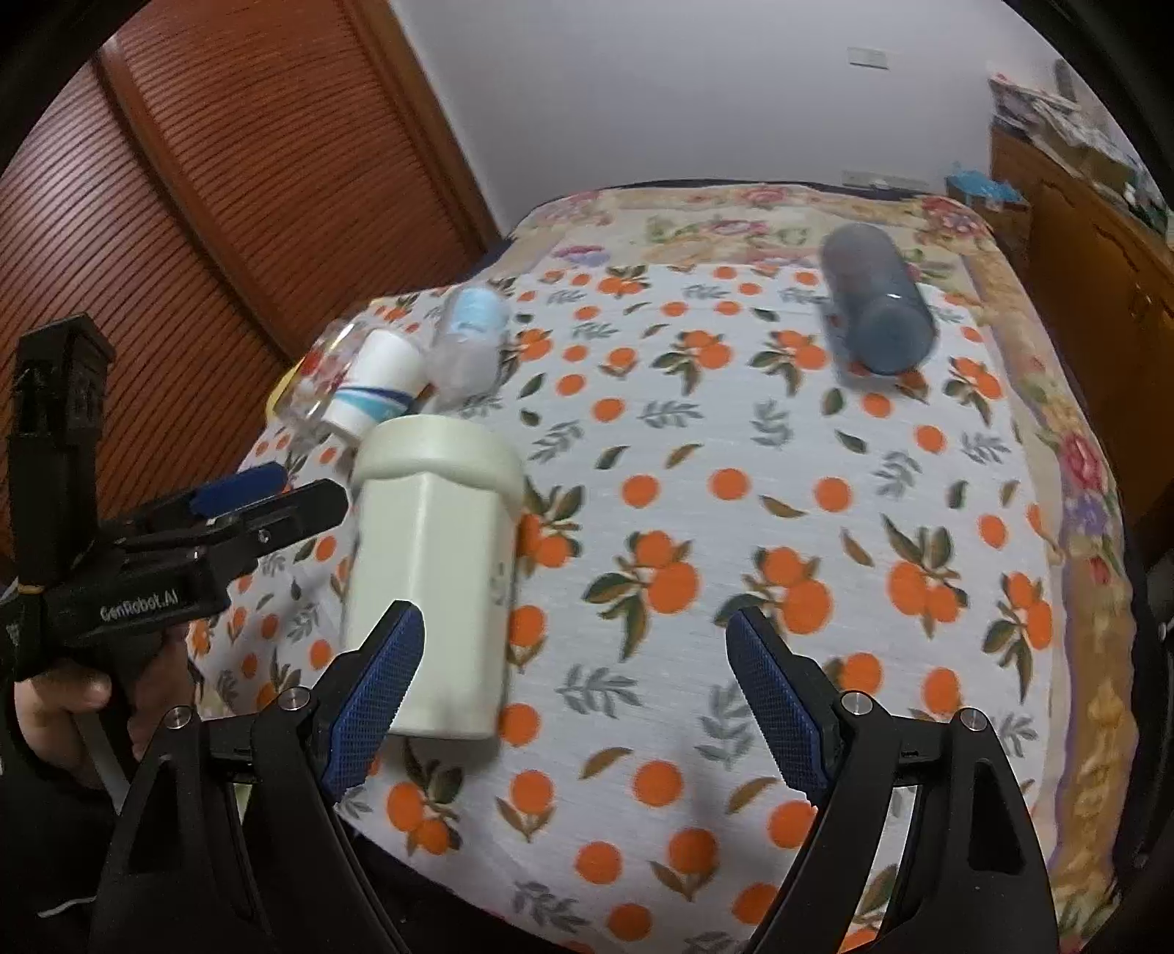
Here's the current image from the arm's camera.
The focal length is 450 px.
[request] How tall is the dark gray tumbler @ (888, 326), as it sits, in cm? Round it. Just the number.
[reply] 6
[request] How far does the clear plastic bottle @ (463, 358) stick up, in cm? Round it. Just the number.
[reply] 5
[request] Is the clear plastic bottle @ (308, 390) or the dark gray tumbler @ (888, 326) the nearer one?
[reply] dark gray tumbler
